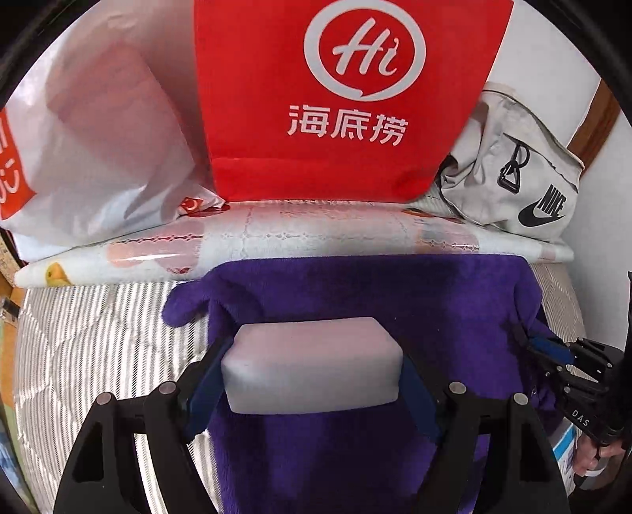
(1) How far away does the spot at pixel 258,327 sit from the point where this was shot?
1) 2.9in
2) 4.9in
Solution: 2
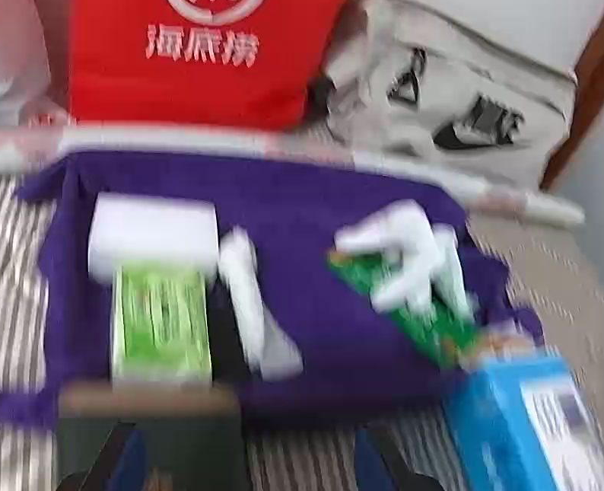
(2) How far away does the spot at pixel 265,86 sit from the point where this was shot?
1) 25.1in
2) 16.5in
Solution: 2
